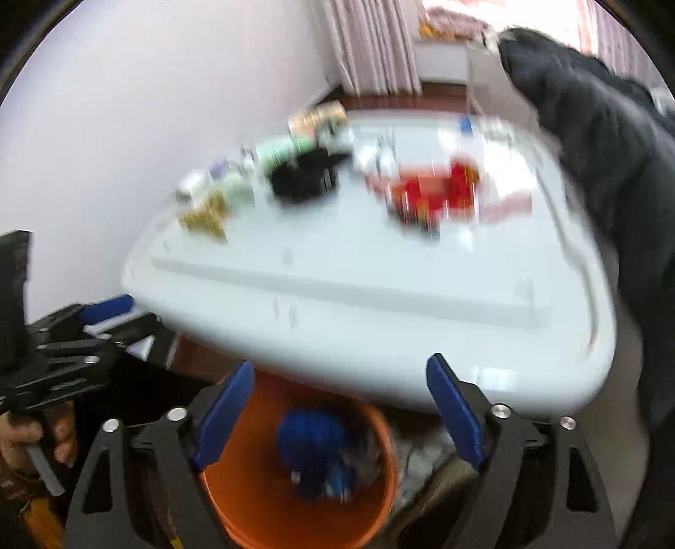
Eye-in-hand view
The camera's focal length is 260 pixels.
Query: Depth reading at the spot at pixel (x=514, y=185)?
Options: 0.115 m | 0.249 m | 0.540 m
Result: 0.249 m
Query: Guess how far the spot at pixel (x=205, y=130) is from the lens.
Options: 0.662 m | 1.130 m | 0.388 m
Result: 0.662 m
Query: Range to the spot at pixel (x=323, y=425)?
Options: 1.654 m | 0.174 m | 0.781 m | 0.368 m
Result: 0.368 m
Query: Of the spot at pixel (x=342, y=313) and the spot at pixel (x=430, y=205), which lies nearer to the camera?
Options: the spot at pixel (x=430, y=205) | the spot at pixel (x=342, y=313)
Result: the spot at pixel (x=342, y=313)
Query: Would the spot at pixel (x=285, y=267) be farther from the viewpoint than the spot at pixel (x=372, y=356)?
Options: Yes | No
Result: Yes
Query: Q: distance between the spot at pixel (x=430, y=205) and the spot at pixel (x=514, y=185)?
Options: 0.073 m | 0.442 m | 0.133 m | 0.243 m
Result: 0.133 m
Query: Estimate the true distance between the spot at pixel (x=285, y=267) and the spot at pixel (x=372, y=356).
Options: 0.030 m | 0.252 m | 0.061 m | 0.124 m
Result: 0.124 m
